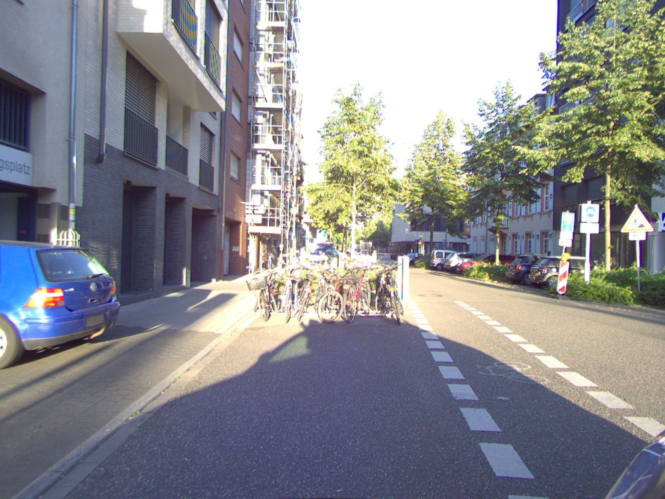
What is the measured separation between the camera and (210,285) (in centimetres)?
1499

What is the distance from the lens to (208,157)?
15661 mm

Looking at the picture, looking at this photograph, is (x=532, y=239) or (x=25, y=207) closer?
(x=25, y=207)

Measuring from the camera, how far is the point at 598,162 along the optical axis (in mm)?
16394

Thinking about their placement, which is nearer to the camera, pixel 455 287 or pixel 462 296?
pixel 462 296

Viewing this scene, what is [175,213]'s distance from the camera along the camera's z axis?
1313cm

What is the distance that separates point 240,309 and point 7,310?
526cm

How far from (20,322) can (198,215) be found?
40.4 ft

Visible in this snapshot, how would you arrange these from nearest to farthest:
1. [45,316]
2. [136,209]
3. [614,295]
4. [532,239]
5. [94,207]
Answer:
[45,316] < [94,207] < [136,209] < [614,295] < [532,239]

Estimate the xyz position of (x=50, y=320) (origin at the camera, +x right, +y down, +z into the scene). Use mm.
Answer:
(-3224, 778, 4655)

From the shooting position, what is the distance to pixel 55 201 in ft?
22.7

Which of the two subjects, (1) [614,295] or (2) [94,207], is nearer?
(2) [94,207]

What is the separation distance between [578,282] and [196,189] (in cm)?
1341

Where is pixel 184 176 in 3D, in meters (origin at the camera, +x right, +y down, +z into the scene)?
(-4.64, -2.21, 12.83)

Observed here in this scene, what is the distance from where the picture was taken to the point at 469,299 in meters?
12.4

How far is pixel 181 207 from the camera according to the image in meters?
13.1

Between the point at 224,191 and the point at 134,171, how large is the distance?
7.66 meters

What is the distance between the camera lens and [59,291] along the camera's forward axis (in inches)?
189

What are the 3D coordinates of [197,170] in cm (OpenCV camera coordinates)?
(-463, -259, 1400)

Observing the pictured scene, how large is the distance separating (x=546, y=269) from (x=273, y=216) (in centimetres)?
1476

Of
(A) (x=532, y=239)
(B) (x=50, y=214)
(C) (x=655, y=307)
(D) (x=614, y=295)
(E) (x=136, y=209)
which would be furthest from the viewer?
(A) (x=532, y=239)

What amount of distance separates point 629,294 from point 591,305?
96.1 inches

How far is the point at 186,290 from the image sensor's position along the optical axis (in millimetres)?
12687
